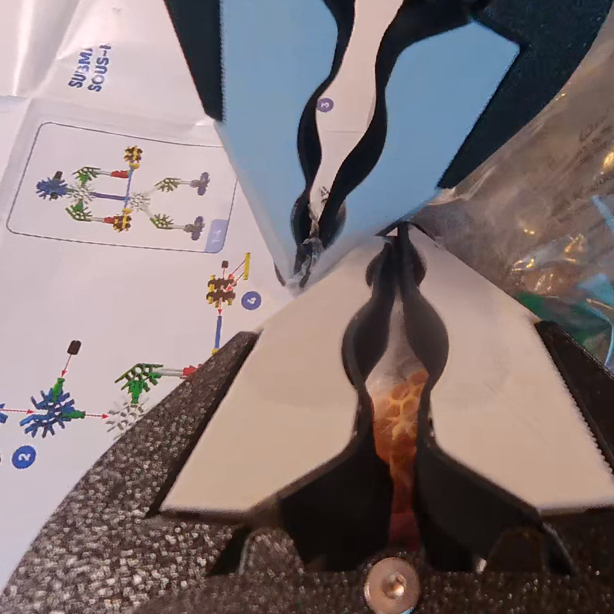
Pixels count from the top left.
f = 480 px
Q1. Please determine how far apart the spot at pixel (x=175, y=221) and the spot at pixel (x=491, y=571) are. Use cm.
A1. 16.4

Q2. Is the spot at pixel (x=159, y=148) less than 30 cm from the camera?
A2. yep

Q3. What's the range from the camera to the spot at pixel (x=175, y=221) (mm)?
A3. 191

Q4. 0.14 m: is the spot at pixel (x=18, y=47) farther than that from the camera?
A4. yep

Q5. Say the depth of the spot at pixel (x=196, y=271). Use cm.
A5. 18.4

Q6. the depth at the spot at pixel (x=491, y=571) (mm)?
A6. 55

